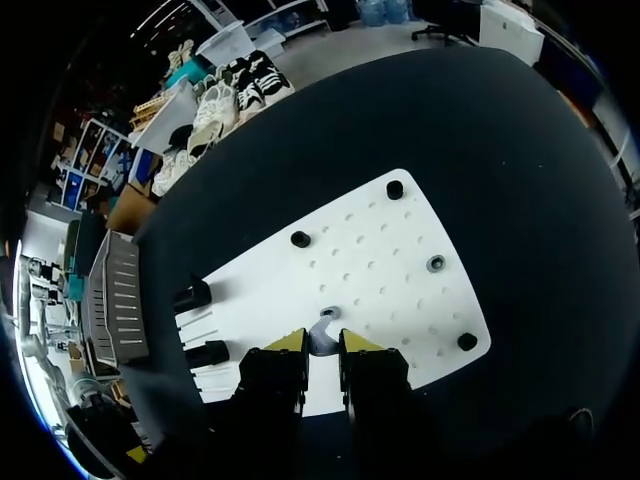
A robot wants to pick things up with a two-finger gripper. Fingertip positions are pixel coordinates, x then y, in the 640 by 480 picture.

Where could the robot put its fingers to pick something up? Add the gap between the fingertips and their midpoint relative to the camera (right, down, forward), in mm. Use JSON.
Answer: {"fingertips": [[206, 333], [221, 373]], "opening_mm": 44, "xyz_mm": [-111, 103, 172]}

